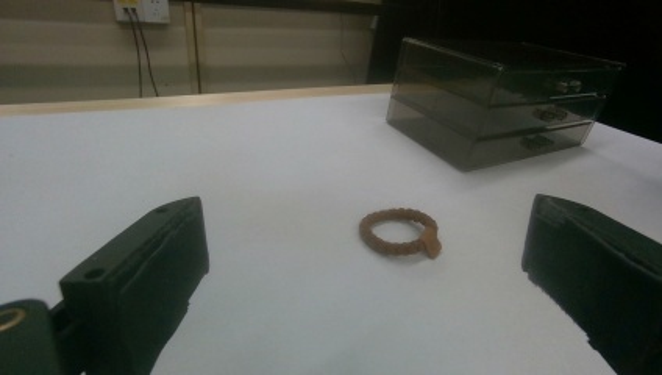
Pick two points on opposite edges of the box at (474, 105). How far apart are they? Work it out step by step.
True size ≈ 26.2 cm
Edges: (391, 102), (600, 110)
Size in the image = √((600 − 391)² + (110 − 102)²) = 209 px
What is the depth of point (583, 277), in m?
0.070
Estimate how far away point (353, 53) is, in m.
1.640
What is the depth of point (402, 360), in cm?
16.7
